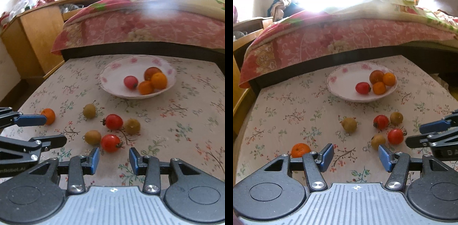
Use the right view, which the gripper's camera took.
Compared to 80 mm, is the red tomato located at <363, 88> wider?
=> Nope.
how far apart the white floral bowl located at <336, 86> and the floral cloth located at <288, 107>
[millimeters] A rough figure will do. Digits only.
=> 139
